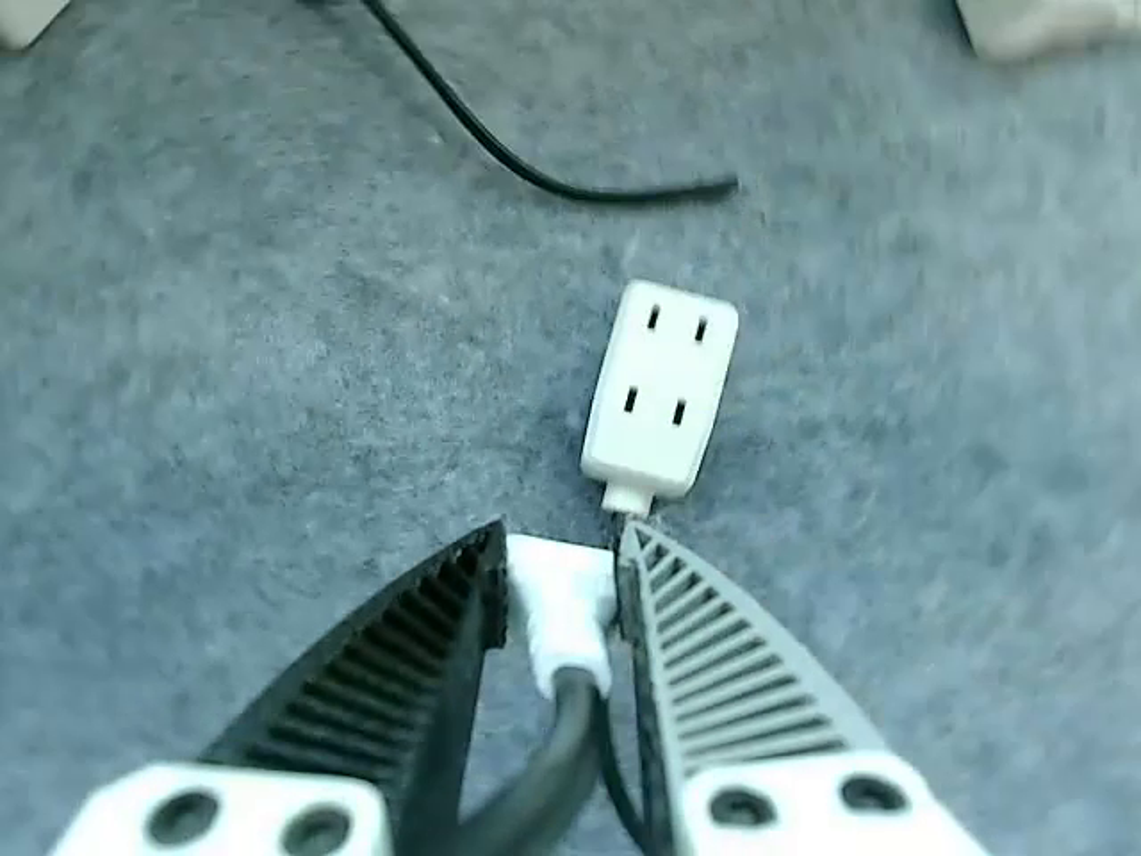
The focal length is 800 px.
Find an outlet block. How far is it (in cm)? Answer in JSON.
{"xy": [662, 391], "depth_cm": 19.6}
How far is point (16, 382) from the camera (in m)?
0.20
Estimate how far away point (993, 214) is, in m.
0.24
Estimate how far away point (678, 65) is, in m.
0.24
